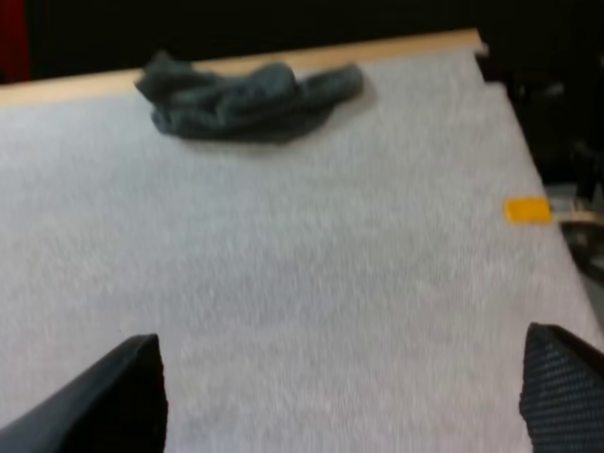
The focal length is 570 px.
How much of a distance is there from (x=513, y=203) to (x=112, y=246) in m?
0.361

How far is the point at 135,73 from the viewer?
797mm

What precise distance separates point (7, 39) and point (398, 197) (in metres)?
1.218

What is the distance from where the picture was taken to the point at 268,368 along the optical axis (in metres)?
0.408

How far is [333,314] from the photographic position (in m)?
0.436

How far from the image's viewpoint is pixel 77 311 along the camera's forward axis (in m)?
0.477

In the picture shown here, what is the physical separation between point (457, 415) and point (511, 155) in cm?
28.7

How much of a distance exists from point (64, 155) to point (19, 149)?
0.068 metres

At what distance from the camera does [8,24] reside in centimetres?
132.7

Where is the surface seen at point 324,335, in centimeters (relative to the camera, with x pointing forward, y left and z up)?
(42.2, -1.1, -7.4)

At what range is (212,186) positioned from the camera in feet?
1.903

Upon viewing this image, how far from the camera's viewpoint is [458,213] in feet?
1.641

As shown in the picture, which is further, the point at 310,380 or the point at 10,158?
the point at 10,158

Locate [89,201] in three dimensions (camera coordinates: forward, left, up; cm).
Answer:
(59.0, 22.4, 3.4)

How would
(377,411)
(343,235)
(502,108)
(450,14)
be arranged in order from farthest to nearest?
(450,14)
(502,108)
(343,235)
(377,411)

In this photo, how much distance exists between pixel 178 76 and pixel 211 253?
265 millimetres

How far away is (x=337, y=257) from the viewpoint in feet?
1.577

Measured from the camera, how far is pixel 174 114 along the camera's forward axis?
641 millimetres

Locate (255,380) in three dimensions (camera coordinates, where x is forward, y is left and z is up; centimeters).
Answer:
(40.1, 3.7, -10.2)

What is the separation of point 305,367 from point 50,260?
10.80 inches

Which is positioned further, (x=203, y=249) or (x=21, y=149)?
(x=21, y=149)

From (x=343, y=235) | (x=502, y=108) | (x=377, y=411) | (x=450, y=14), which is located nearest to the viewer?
(x=377, y=411)

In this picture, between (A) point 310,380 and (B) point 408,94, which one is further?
(B) point 408,94
